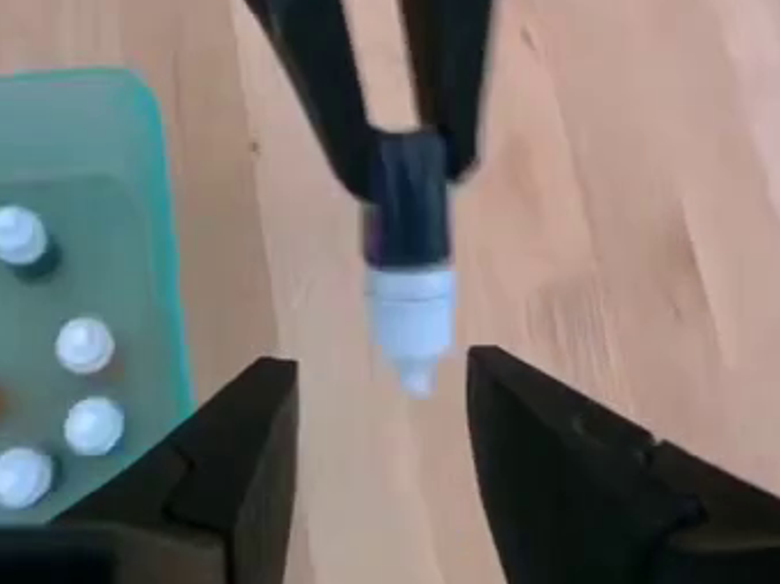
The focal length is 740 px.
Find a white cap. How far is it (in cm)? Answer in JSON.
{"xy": [95, 417], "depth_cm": 23.5}
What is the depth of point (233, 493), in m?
0.062
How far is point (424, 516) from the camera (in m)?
0.276
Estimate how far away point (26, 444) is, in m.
0.260
